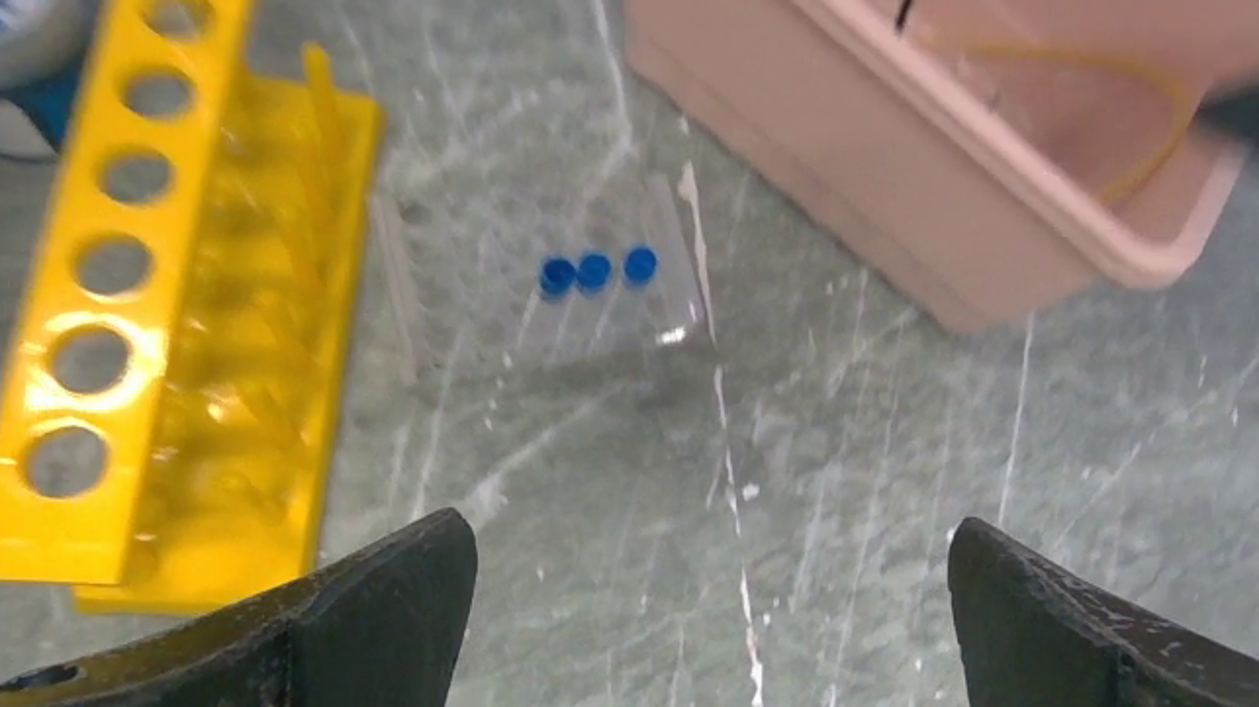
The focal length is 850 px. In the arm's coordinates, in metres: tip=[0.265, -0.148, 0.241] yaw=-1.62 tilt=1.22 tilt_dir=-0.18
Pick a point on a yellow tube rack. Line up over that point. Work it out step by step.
Yellow tube rack: pixel (151, 288)
Spot straight below the gripper: (543, 629)
Gap right in the image ≈ -0.141 m
Gap up in the image ≈ 0.091 m
Image right, in the arm's axes = (cos(yaw), sin(yaw)) = (cos(-1.62), sin(-1.62)) = (-0.049, -0.999)
Image up, in the arm's axes = (-sin(yaw), cos(yaw)) = (0.999, -0.049)
Move = gap right × image right + gap up × image up = -0.141 × (-0.049, -0.999) + 0.091 × (0.999, -0.049) = (0.098, 0.136) m
New position = tip + move = (0.265, -0.148) + (0.098, 0.136) = (0.363, -0.012) m
Length of the move = √(0.098² + 0.136²) = 0.168 m
Lined up before moving (within 0.02 m)? 0.168 ≥ 0.02, so no
